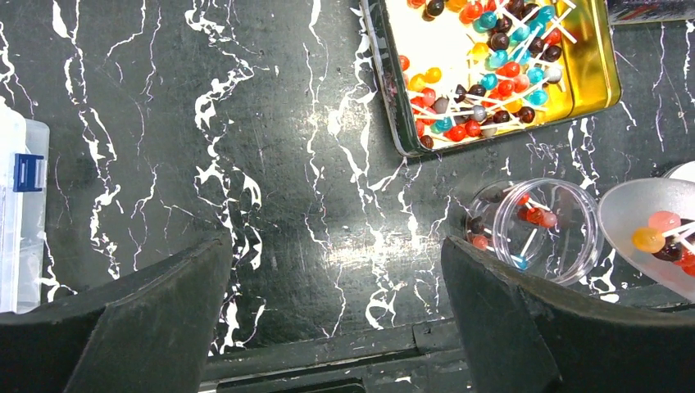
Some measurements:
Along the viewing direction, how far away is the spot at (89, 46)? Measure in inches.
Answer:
10.8 in.
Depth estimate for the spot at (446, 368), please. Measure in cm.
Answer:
32.9 cm.
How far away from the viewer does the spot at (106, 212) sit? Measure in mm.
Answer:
283 mm.
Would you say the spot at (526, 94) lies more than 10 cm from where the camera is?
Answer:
Yep.
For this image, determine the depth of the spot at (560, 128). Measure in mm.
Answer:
323 mm.
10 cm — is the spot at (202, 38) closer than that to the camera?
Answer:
Nope.
